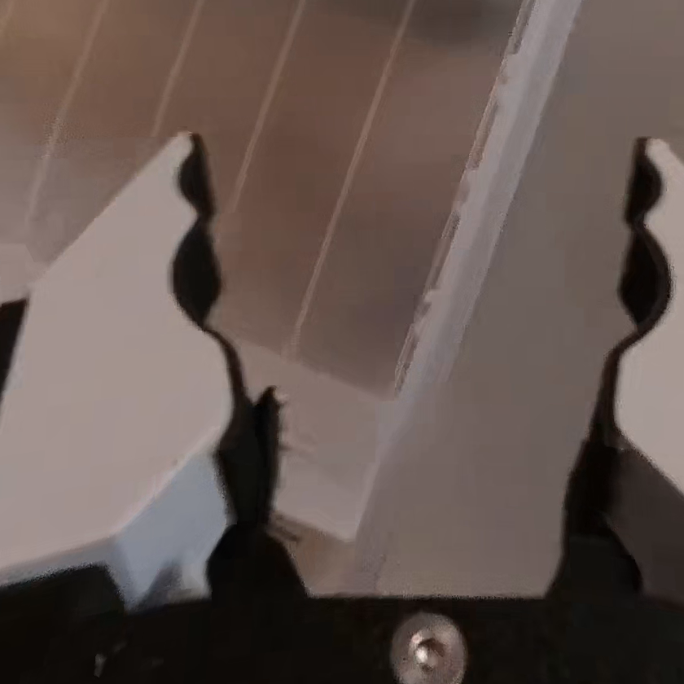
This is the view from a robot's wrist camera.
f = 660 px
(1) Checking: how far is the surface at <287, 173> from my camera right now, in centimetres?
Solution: About 20.3 cm from the camera.
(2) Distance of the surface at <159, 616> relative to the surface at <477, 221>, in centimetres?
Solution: Roughly 9.0 cm.
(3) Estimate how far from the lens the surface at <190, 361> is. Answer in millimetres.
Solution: About 84 mm from the camera.
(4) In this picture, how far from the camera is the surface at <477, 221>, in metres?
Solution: That's 0.126 m.
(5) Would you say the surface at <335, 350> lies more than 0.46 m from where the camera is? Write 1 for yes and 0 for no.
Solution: 0
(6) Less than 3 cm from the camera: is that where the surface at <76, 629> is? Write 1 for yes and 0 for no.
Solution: 0
